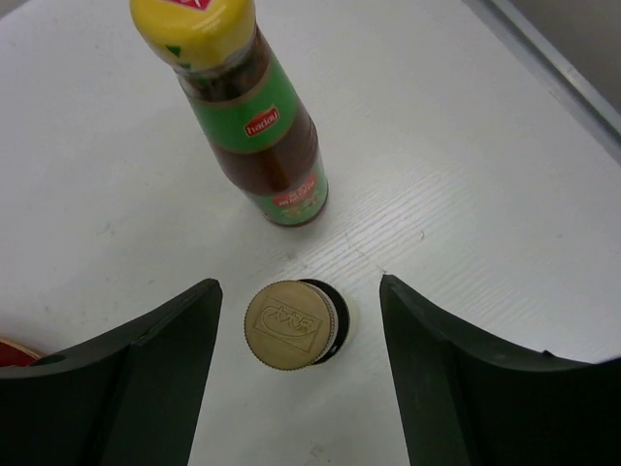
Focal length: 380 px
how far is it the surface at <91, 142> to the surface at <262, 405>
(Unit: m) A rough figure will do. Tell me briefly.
They're about 0.25 m apart.
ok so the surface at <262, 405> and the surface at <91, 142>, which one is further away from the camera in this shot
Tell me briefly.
the surface at <91, 142>
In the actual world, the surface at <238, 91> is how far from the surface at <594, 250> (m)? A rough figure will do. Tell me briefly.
approx 0.26 m
